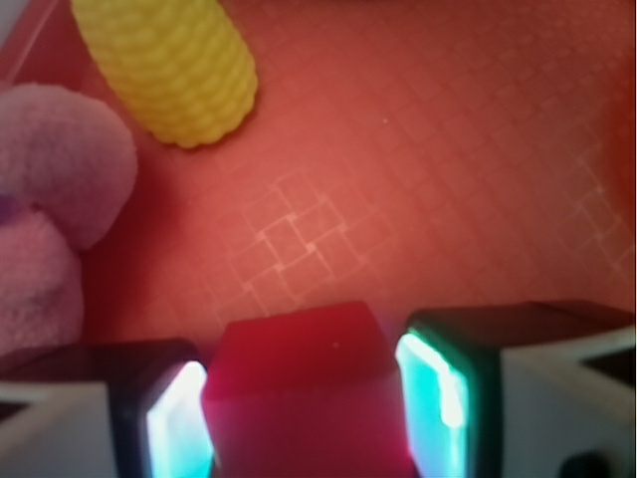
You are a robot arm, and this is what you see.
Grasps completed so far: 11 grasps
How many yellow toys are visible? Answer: There is one yellow toy visible.
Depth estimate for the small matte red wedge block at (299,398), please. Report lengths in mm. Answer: Maybe 45 millimeters.
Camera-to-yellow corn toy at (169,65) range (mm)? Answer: Looks like 58 millimeters.
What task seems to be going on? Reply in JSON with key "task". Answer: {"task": "picking up or placing a red block"}
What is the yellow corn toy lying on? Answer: The yellow corn toy is lying on a red textured surface.
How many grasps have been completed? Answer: 11 grasps
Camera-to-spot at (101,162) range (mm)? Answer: Maybe 62 millimeters.
